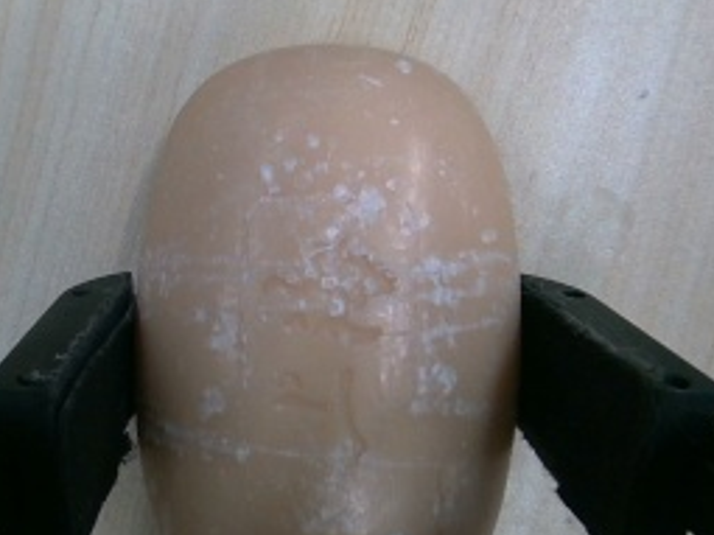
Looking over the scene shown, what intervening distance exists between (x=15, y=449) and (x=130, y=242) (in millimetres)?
52

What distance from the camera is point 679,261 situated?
11.7 centimetres

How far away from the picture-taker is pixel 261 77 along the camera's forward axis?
81mm

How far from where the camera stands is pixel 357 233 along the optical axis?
0.243 ft

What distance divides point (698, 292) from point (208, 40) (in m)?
0.098

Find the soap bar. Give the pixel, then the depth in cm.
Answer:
(329,348), 7.2 cm

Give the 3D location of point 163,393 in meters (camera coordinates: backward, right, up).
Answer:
(-0.076, -0.025, -0.016)

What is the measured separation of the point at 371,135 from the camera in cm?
7.7

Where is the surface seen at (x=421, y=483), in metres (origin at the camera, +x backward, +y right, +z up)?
(-0.075, 0.008, -0.026)

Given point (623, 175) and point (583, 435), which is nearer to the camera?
point (583, 435)

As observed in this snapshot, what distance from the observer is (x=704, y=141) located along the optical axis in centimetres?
11.7

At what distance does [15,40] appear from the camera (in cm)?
10.4

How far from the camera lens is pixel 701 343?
11.7cm

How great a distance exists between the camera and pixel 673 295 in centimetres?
11.7

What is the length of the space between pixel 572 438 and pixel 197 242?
0.178ft

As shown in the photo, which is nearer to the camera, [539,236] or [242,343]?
[242,343]

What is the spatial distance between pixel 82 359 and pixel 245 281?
0.021m

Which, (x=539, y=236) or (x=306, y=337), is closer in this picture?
(x=306, y=337)
